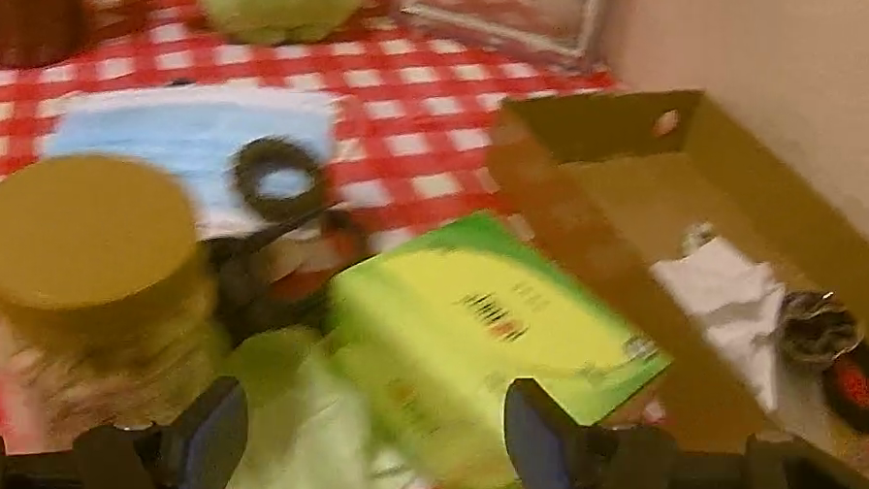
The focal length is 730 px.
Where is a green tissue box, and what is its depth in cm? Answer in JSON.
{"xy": [437, 322], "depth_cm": 30.2}
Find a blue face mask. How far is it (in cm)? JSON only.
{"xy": [190, 134], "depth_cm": 39.1}
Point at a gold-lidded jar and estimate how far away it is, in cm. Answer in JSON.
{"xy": [87, 261], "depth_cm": 23.7}
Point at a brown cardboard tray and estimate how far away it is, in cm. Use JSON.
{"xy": [610, 178], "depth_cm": 55.4}
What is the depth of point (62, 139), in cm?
40.5
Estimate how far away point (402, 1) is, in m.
0.713
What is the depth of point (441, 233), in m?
0.352
